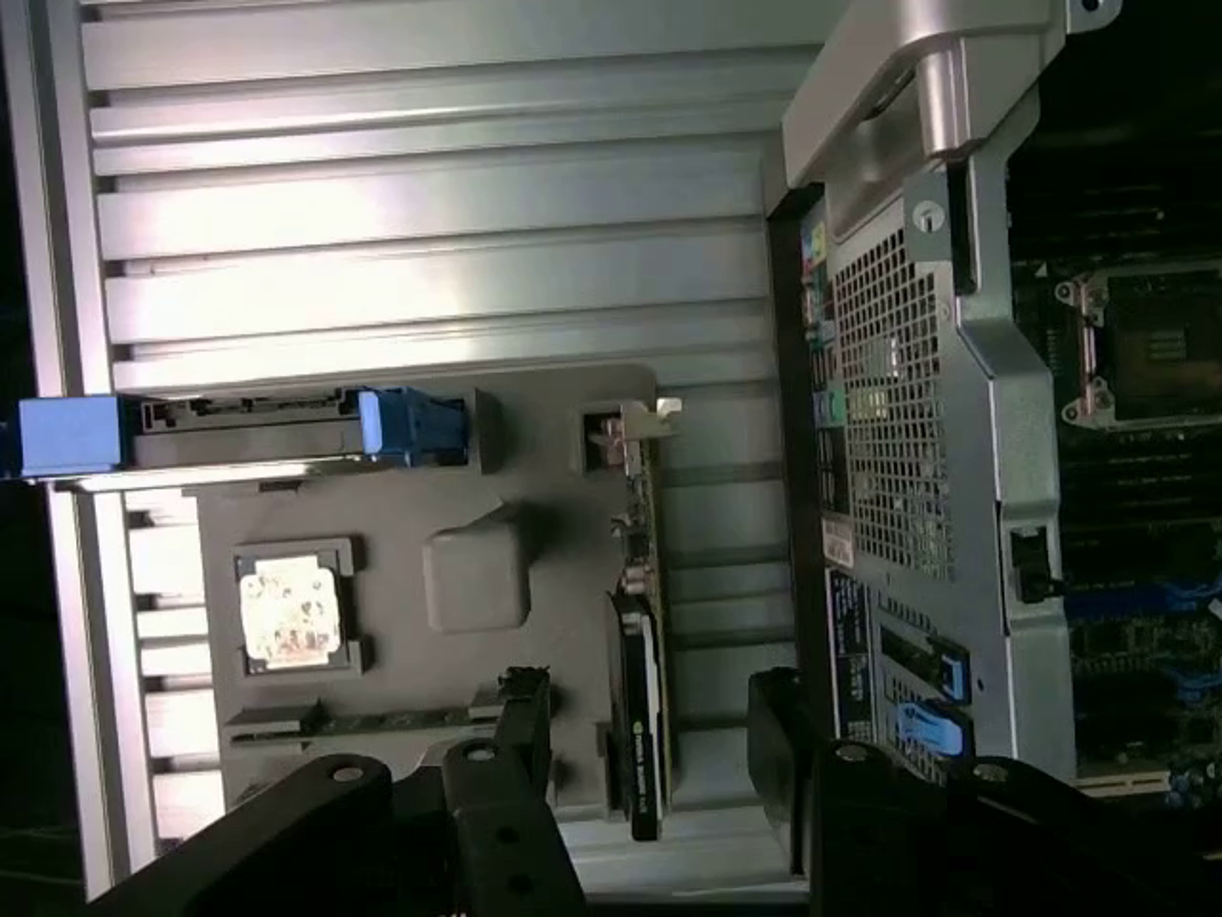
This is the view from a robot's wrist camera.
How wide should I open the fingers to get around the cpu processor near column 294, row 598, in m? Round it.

around 0.05 meters

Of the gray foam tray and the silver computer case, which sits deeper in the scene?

the gray foam tray

